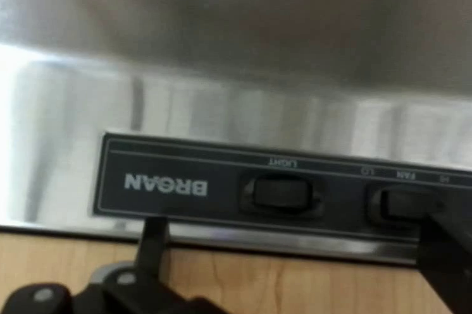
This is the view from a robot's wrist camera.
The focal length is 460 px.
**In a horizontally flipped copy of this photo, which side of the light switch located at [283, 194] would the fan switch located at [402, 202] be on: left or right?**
Left.

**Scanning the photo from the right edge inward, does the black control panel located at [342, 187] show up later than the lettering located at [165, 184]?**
No.

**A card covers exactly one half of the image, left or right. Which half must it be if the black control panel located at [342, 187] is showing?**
Left.

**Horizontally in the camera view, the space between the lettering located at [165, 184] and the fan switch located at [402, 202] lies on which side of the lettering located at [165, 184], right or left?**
Right.

